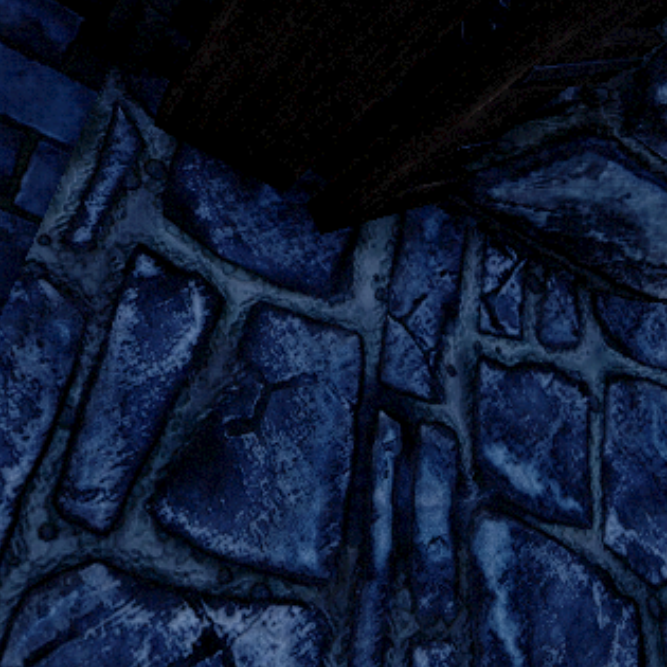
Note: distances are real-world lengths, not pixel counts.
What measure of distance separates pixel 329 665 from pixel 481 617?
1.40 feet

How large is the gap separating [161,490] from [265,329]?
1.40ft

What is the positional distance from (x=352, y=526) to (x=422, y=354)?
494 mm

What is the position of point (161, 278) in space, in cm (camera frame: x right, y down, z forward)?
(-37, -12, 142)

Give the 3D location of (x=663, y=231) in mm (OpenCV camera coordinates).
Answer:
(921, -291, 1945)

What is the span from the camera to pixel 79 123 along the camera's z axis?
4.67 feet

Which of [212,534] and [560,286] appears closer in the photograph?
[212,534]

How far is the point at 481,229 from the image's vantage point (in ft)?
6.78

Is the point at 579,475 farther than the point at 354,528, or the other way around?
the point at 579,475

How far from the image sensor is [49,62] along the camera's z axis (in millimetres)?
1428

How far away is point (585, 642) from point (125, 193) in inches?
60.9

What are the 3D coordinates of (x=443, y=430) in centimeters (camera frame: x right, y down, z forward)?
(27, 24, 173)

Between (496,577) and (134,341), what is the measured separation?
3.34ft

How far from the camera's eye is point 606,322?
90.0 inches

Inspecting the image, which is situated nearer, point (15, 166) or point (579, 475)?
point (15, 166)

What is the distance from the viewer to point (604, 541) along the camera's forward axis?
1929 mm

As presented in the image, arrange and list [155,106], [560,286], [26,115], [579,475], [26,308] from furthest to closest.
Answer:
[560,286]
[579,475]
[155,106]
[26,115]
[26,308]

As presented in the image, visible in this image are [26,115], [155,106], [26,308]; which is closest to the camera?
[26,308]

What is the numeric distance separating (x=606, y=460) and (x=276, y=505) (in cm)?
112

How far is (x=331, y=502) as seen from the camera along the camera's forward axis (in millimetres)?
1478

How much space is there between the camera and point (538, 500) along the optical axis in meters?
1.84

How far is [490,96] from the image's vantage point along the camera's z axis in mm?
1228

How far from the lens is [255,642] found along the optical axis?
50.8 inches
